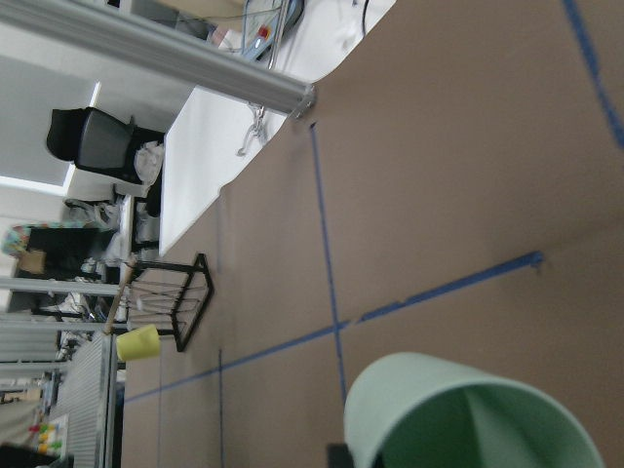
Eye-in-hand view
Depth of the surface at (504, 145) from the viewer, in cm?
45 cm

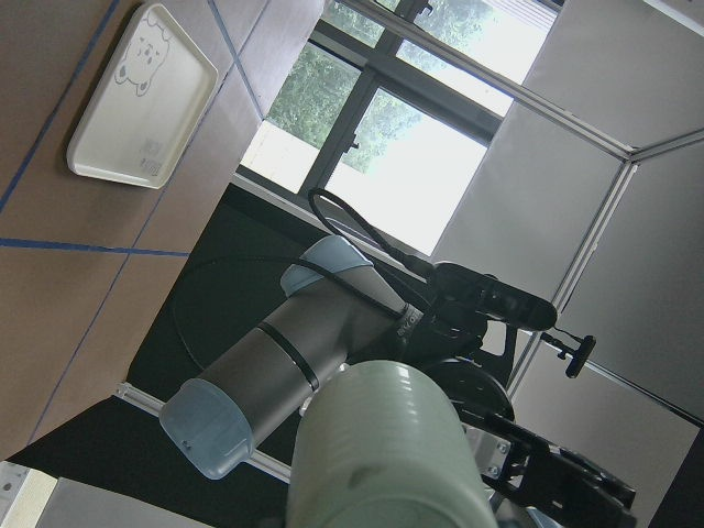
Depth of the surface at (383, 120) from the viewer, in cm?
276 cm

